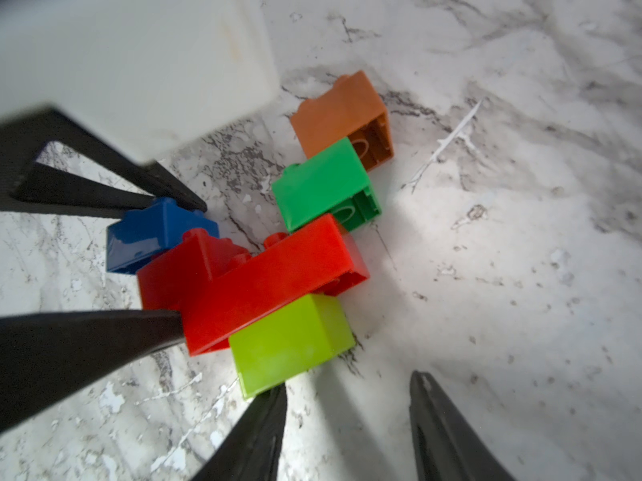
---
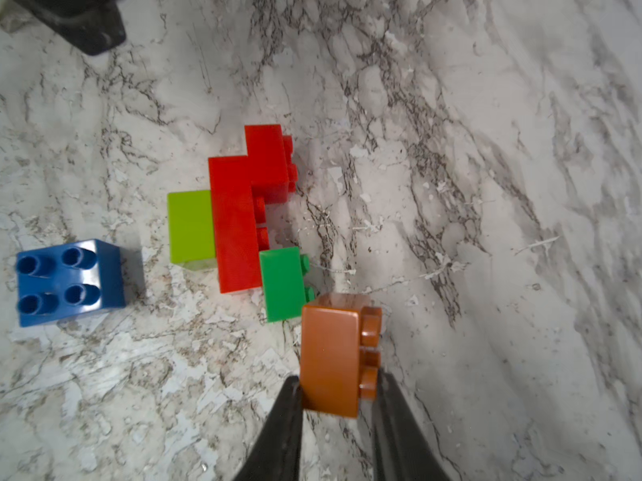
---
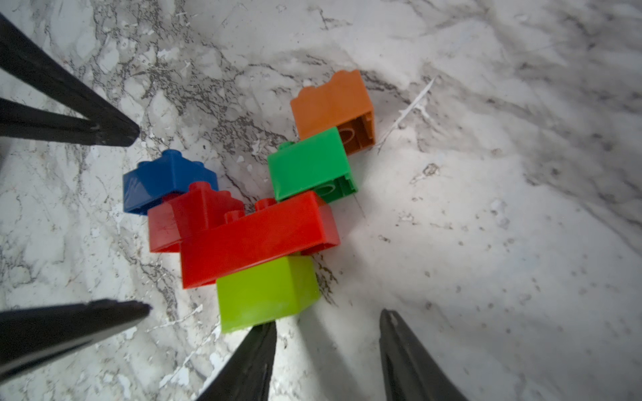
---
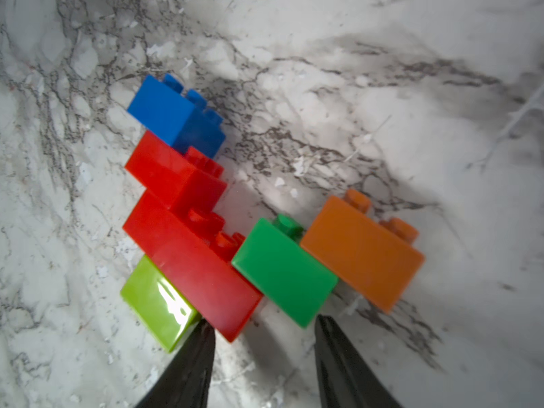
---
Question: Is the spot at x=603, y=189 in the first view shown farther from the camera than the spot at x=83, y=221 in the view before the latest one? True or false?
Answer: False

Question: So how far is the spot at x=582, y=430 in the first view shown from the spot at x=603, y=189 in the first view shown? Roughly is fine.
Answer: 8 cm

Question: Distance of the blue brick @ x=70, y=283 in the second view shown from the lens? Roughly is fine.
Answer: 13 cm

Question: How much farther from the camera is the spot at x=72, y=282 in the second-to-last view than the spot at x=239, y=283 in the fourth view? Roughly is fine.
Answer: 7 cm

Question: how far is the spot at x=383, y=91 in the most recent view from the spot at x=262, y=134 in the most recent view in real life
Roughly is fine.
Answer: 6 cm

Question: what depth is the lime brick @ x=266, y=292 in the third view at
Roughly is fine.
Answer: 8 cm

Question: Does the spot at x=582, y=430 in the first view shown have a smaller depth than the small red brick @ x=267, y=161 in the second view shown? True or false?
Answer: True

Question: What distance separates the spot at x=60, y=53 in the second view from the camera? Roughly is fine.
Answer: 17 cm

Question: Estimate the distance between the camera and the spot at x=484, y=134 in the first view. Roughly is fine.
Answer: 11 cm

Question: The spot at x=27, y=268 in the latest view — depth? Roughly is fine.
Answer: 15 cm

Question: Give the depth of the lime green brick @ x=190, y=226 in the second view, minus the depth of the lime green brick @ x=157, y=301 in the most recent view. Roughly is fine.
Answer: 4 cm

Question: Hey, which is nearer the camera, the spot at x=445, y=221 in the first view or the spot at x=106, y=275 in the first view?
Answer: The spot at x=445, y=221 in the first view

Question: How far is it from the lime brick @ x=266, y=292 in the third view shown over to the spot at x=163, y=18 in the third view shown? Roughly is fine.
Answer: 23 cm

